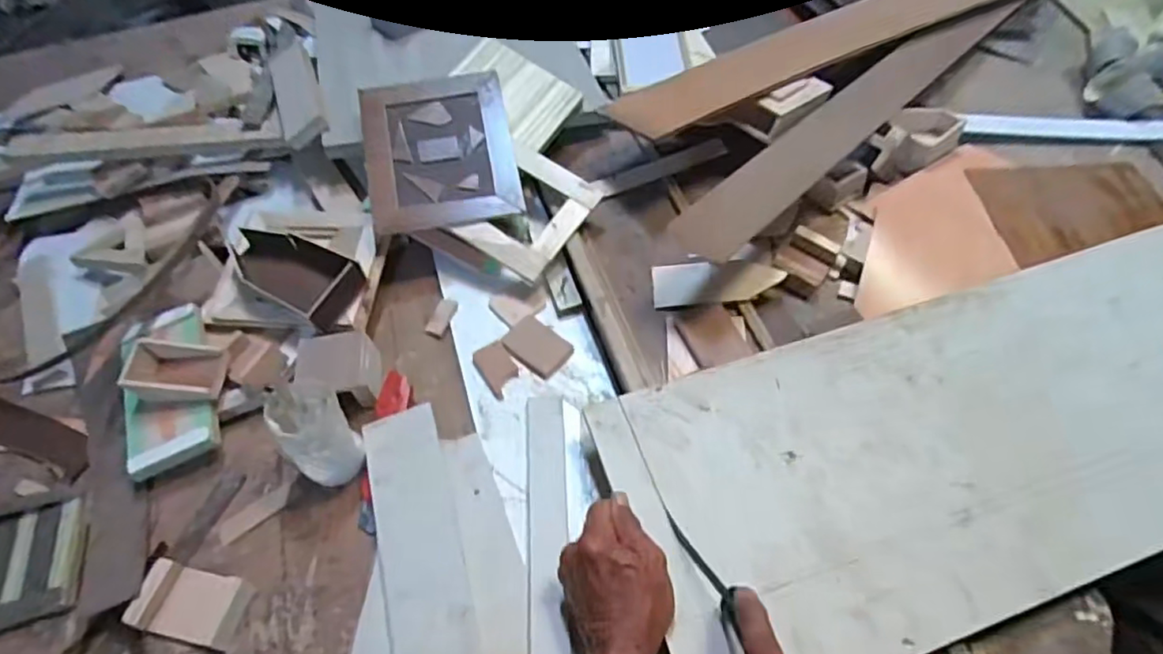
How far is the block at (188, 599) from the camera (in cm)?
50.6
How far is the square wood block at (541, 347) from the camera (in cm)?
63.7
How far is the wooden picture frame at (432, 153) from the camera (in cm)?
70.0
